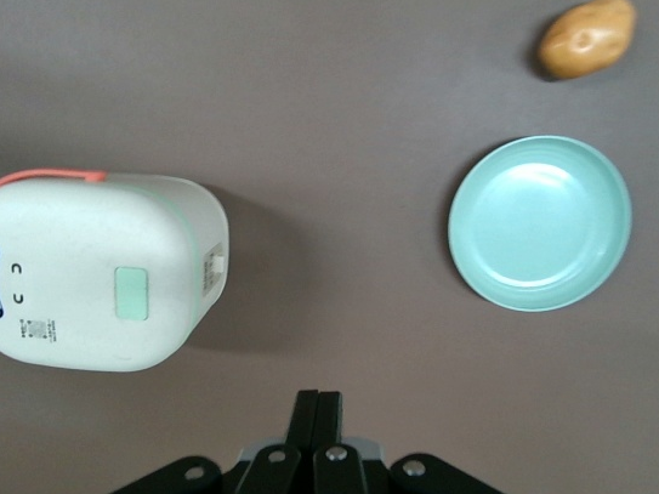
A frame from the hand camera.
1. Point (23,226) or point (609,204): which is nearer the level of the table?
Point (609,204).
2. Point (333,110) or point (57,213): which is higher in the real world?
Point (57,213).
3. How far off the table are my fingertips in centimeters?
39.5 centimetres.
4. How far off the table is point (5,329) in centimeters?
18.2 centimetres.
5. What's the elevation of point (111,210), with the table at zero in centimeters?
17.8 centimetres.
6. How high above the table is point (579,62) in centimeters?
4.7 centimetres.
